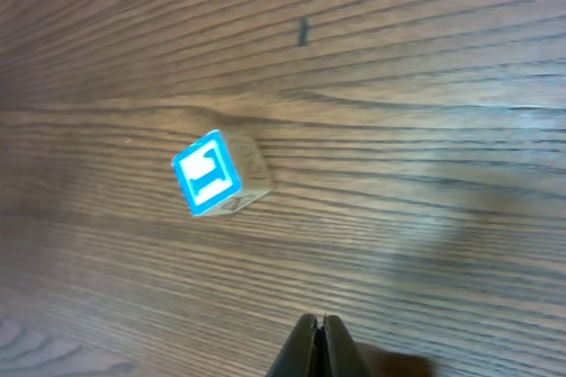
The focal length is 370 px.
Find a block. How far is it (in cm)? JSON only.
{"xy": [221, 168], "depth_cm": 15.9}
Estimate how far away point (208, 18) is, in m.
0.197
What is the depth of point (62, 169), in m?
0.248
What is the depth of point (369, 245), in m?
0.165
